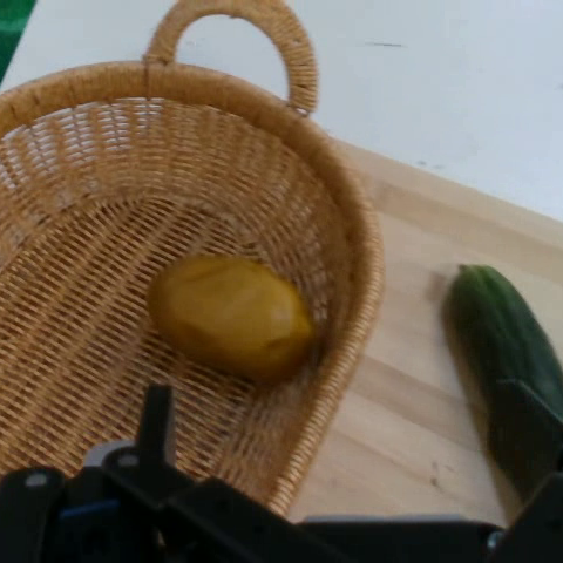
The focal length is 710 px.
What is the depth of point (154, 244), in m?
0.44
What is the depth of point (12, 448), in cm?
37.8
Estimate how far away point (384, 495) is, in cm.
36.0
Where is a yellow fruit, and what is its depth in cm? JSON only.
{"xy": [238, 319], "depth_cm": 34.3}
